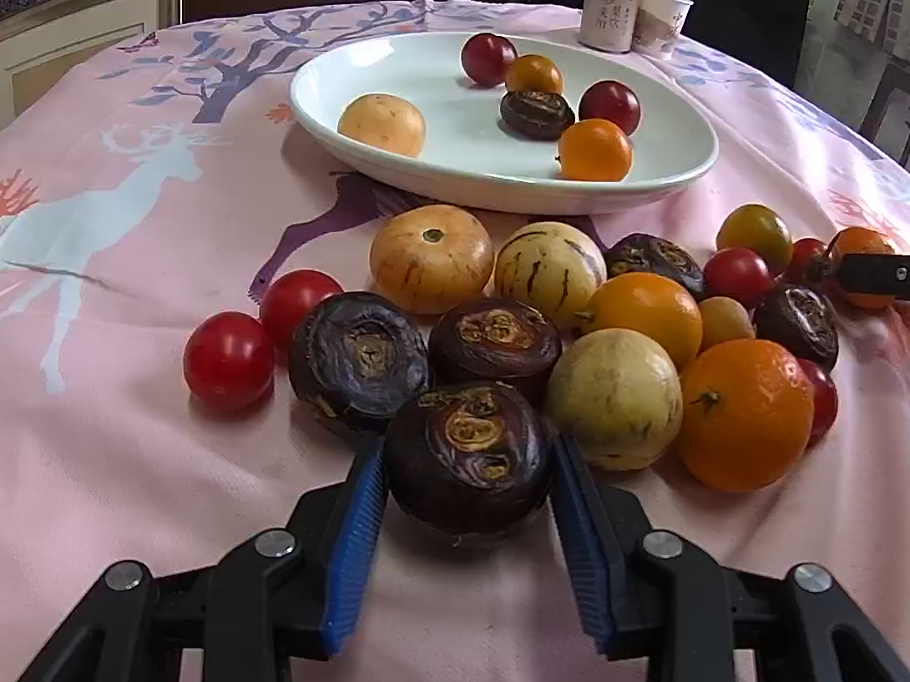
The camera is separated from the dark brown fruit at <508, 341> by 15.1 cm.
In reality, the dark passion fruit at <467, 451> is 3.6 cm wide.
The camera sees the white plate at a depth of 27.6 cm.
